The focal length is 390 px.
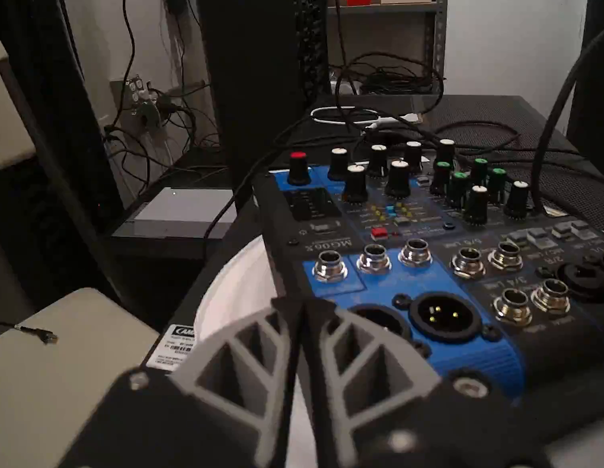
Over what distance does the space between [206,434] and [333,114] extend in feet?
1.676

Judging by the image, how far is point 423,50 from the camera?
1.628 meters

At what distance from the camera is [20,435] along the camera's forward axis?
407 mm

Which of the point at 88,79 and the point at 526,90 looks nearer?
the point at 88,79

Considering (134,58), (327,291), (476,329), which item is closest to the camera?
(476,329)

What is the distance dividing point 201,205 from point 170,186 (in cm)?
21.9

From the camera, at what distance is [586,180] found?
331 millimetres

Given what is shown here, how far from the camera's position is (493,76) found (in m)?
1.639

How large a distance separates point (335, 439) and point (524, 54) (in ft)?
6.440

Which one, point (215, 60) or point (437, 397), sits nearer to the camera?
point (437, 397)

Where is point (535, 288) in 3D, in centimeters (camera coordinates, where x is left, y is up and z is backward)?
(-8.0, -1.9, -12.7)

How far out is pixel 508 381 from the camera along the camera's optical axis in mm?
104

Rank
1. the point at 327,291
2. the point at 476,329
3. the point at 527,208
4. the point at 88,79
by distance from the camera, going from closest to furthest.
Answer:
the point at 476,329 → the point at 327,291 → the point at 527,208 → the point at 88,79

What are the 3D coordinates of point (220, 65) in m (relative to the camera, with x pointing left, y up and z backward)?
(0.120, 0.247, -0.548)

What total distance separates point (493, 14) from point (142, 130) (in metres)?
1.529

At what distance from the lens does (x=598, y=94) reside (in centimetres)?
135.4

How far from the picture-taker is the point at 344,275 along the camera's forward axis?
0.141m

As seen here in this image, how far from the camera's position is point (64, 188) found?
521 millimetres

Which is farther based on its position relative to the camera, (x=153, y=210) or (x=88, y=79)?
(x=88, y=79)

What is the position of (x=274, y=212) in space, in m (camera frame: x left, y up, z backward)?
(0.014, 0.010, -0.194)

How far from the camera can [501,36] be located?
5.051 feet

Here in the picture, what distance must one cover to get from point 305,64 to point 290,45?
0.234 ft

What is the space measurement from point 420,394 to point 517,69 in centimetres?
194.7
